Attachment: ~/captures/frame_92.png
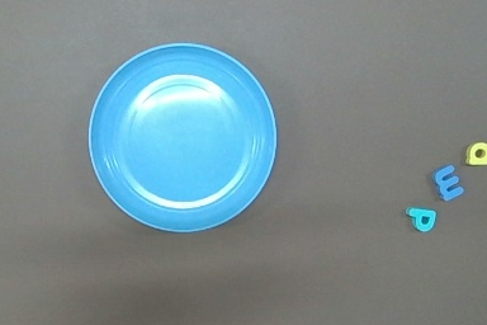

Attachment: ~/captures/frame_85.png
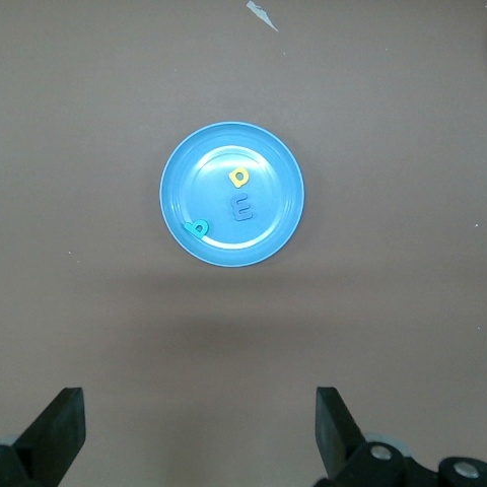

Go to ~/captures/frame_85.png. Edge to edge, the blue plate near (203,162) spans 8 inches.
